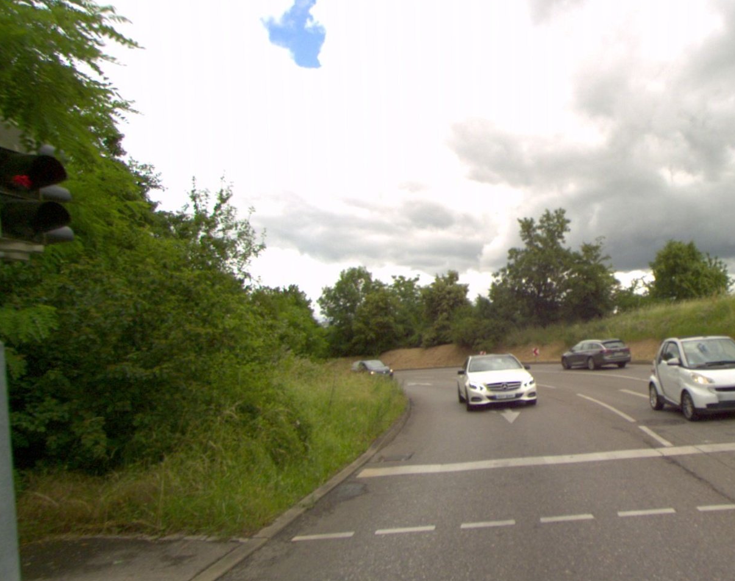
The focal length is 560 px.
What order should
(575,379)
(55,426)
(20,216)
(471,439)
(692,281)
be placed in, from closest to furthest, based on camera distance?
1. (20,216)
2. (55,426)
3. (471,439)
4. (575,379)
5. (692,281)

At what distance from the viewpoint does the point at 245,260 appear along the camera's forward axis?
32.7 feet

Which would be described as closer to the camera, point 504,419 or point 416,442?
point 416,442

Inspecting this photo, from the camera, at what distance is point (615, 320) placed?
3511 centimetres

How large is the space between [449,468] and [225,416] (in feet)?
9.76

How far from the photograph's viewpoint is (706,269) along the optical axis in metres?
40.4

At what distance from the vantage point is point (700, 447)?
22.1 ft

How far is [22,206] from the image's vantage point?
4075 millimetres

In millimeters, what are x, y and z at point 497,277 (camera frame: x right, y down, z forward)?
(11526, -1253, 47984)

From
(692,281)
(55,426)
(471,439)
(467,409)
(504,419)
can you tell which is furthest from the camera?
(692,281)

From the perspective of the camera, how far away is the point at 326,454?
27.4 ft

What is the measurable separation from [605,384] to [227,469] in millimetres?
14218

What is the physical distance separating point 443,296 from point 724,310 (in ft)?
106

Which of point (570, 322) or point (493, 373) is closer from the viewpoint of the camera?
point (493, 373)

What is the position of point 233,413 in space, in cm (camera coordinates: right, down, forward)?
(-148, 151, 742)

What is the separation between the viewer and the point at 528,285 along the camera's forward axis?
4663cm

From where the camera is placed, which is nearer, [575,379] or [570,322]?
[575,379]

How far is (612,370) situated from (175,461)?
2080 centimetres

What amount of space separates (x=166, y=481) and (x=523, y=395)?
30.9ft

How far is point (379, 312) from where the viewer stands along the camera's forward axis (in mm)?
58419

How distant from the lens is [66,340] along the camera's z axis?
6.69 meters

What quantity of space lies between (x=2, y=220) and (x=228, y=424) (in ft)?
12.3

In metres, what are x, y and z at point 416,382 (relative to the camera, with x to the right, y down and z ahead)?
(3.07, 5.35, 32.93)
